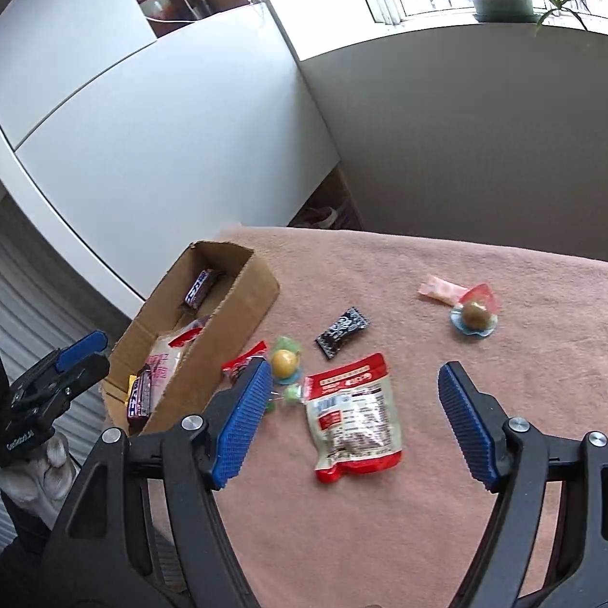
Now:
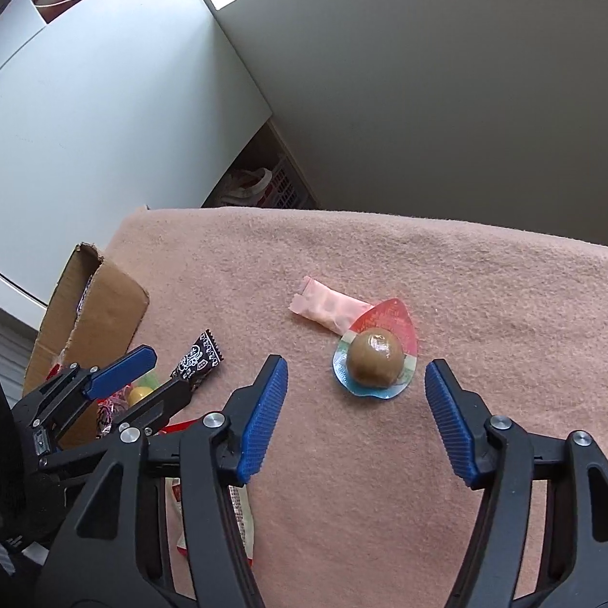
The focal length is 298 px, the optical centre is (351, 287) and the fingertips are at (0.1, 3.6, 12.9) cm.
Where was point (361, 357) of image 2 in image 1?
[471, 312]
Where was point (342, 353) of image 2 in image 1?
[456, 314]
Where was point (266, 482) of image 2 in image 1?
[406, 398]
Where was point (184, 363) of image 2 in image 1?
[335, 328]
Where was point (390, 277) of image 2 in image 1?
[477, 275]
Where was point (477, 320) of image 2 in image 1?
[527, 296]
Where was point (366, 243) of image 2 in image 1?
[461, 257]
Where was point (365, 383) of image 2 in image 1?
[474, 326]
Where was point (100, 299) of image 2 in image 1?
[248, 282]
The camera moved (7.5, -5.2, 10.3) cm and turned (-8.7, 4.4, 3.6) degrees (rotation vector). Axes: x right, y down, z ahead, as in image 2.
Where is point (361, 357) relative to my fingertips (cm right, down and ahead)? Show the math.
In image 1: (471, 312)
Lens distortion: small
Without the rotation = (471, 312) rotated by (8.7, -4.4, -3.6) degrees = (445, 260)
Parallax in y = 260 - 357 = -97 px
Pixels from centre = 260 - 287 = -27 px
Depth = (focal length * move down - pixels from centre * move ahead) / parallax = (298 * (-5.2) - (-27) * 10.3) / (-97) = (-1549.6 - (-278.1)) / (-97) = -1271.5 / (-97) = 13.1 cm
Right of the camera = (x - centre x) * depth / focal length = (361 - 351) * 13.1 / 298 = 0.4 cm
Down from the camera = (y - centre y) * depth / focal length = (357 - 287) * 13.1 / 298 = 3.1 cm
Offset = (right, down, depth) - fingertips = (0.4, 3.1, 13.1) - (0.1, 3.6, 12.9) = (0.3, -0.5, 0.2) cm
Would closing now pinch that exact spot? yes
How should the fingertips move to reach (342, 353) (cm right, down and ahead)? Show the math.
In image 1: (456, 314)
Lens distortion: small
Without the rotation = (456, 314) rotated by (8.7, -4.4, -3.6) degrees = (431, 263)
Parallax in y = 263 - 353 = -90 px
Pixels from centre = 263 - 287 = -24 px
Depth = (focal length * move down - pixels from centre * move ahead) / parallax = (298 * (-5.2) - (-24) * 10.3) / (-90) = (-1549.6 - (-247.2)) / (-90) = -1302.4 / (-90) = 14.5 cm
Right of the camera = (x - centre x) * depth / focal length = (342 - 351) * 14.5 / 298 = -0.4 cm
Down from the camera = (y - centre y) * depth / focal length = (353 - 287) * 14.5 / 298 = 3.2 cm
Offset = (right, down, depth) - fingertips = (-0.4, 3.2, 14.5) - (0.1, 3.6, 12.9) = (-0.5, -0.4, 1.6) cm
Would closing now pinch that exact spot? no
